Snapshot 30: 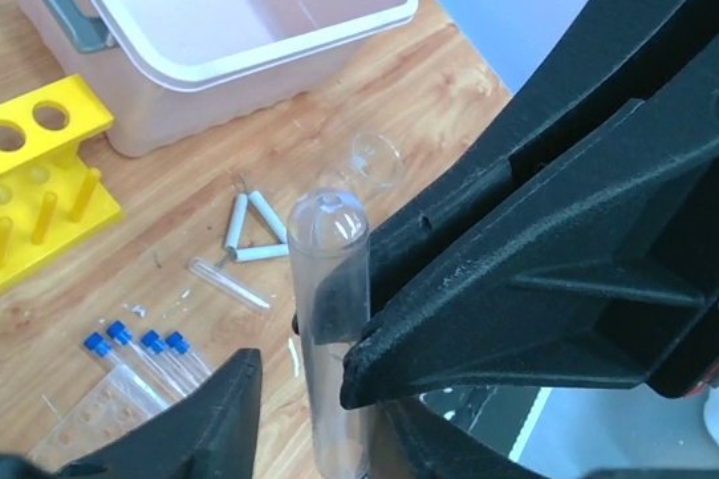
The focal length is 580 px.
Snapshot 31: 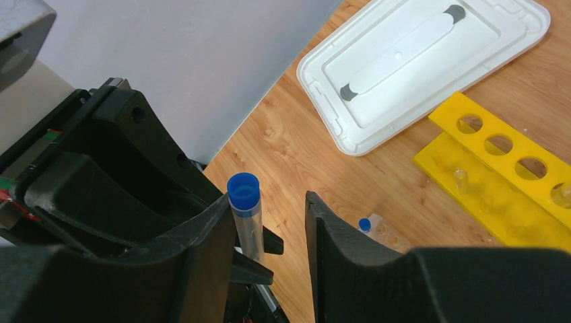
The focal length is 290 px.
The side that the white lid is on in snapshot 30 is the left.
